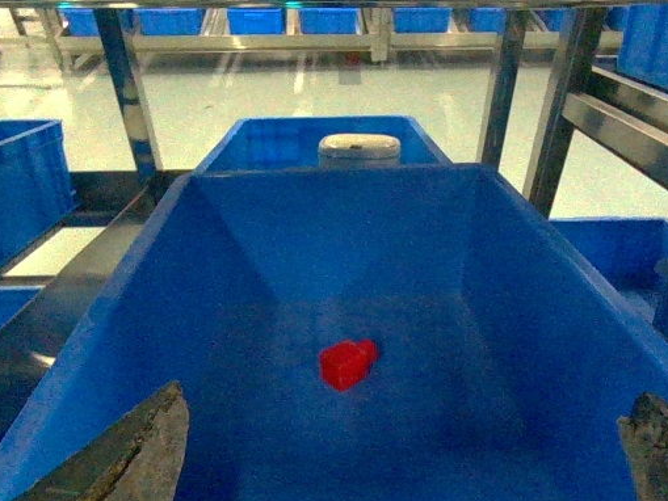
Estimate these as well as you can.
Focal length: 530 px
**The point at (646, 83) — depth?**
The point at (646, 83) sits about 37.1 inches away.

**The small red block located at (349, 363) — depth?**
The small red block located at (349, 363) sits about 20.2 inches away.

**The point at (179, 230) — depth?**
The point at (179, 230) sits about 20.2 inches away.

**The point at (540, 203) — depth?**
The point at (540, 203) sits about 40.4 inches away.

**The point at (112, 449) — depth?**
The point at (112, 449) sits about 3.1 inches away.

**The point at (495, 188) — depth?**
The point at (495, 188) sits about 22.0 inches away.

